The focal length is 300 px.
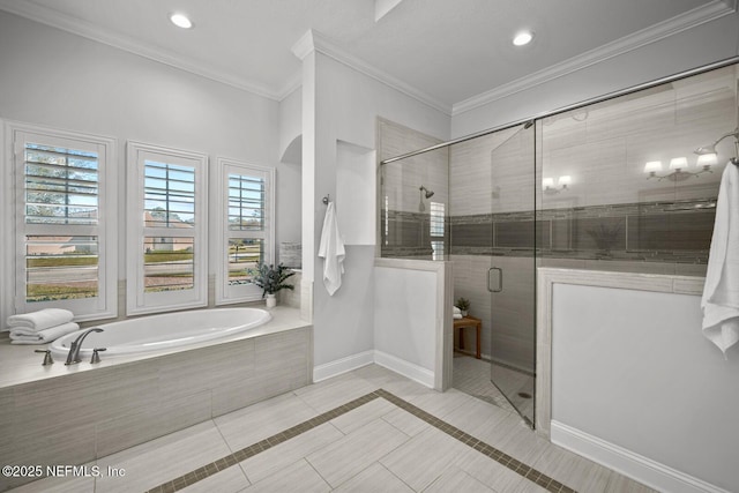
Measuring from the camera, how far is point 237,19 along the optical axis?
233 centimetres

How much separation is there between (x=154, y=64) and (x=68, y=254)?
1817 millimetres

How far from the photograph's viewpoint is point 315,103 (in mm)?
2555

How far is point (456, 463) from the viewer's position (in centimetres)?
167

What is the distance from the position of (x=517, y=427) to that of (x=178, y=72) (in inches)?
161

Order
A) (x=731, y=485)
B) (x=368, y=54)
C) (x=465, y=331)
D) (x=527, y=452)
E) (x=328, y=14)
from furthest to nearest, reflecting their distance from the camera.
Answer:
1. (x=465, y=331)
2. (x=368, y=54)
3. (x=328, y=14)
4. (x=527, y=452)
5. (x=731, y=485)

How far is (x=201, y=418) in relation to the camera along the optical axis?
6.63 ft

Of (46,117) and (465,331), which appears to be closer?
(46,117)

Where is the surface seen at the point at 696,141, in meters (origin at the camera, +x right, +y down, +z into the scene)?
(1.55, -0.50, 1.44)

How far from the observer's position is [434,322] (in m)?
2.50

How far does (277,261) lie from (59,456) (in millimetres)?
2251

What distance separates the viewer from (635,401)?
1.53 metres

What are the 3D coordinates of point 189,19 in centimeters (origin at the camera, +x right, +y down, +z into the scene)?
(-139, -176, 234)

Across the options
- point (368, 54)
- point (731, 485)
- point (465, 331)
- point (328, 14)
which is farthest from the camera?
point (465, 331)

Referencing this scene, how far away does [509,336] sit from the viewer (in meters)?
2.30

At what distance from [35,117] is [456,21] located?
3249 mm

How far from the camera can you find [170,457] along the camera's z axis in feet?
5.58

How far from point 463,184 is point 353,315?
1693 millimetres

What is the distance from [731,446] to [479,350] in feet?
6.20

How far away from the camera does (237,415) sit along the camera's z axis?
6.93 feet

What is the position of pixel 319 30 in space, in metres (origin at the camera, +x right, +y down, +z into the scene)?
(-0.40, -1.73, 2.44)

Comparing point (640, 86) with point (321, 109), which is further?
point (321, 109)

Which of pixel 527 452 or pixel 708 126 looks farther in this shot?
pixel 527 452
